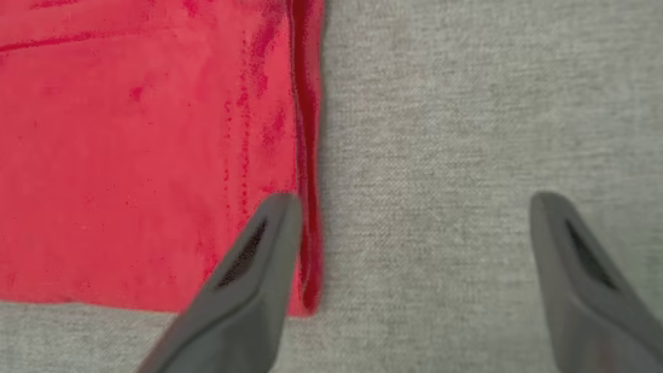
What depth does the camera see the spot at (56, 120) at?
around 0.196 meters
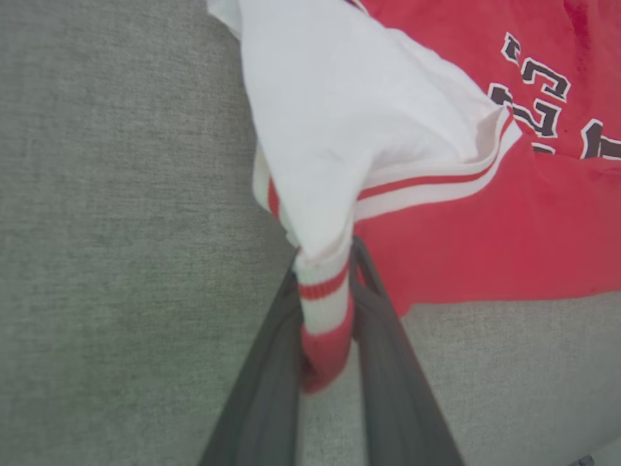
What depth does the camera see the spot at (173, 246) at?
around 0.123 meters
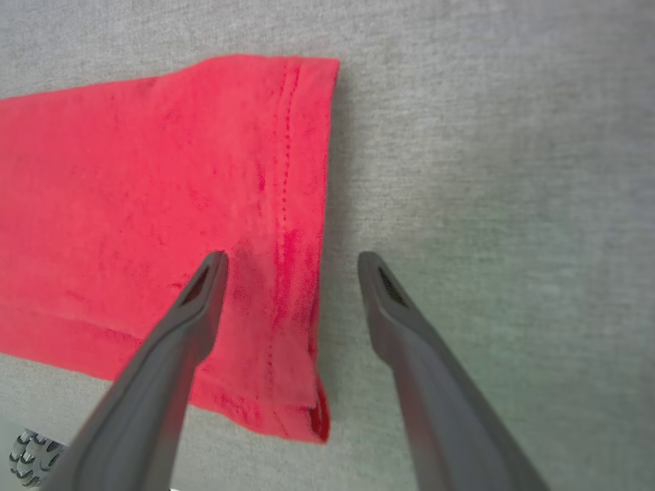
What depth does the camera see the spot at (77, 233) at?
around 0.141 meters
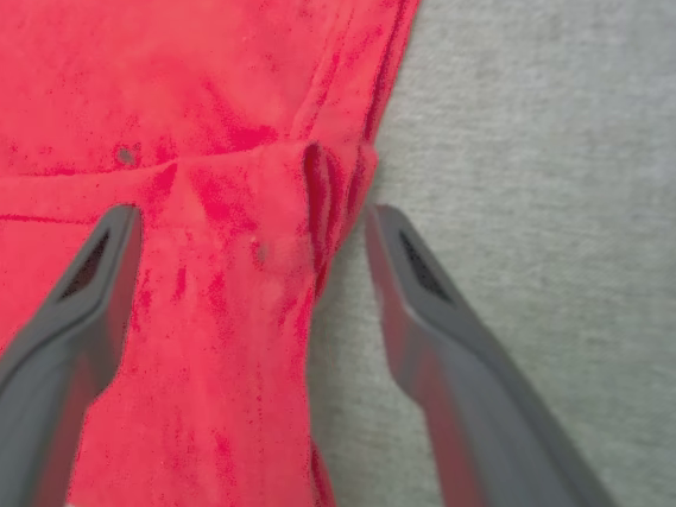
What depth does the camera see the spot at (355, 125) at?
around 0.154 meters
